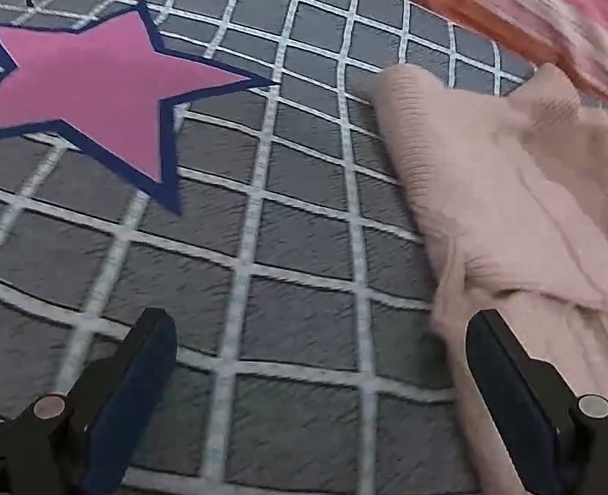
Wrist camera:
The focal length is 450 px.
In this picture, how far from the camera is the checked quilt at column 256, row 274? Around 15.2 centimeters.
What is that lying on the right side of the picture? It is a folded light pink garment with a ribbed knit texture.
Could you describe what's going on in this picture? A gripper with two dark fingers hovers over a dark grey fabric crossed by pale lines. A folded light pink ribbed garment lies on the right, and a bright pink star with a navy border is at the upper left. Some reddish and pink material shows in the top right corner.
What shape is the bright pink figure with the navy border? A star
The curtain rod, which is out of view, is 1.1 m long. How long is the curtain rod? The curtain rod is 1.1 m long.
